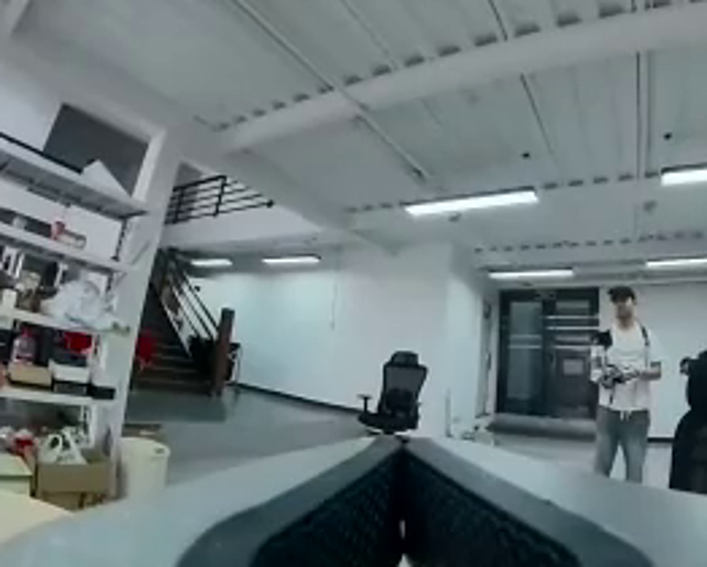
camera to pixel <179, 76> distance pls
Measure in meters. 2.66
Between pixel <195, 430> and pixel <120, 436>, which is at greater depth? pixel <195, 430>
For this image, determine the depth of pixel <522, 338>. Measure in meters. 5.97
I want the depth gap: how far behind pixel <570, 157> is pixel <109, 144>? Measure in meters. 4.08
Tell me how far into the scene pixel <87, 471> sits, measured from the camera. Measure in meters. 1.87
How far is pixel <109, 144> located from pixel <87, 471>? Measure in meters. 7.21
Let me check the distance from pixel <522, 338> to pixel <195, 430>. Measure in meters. 4.70
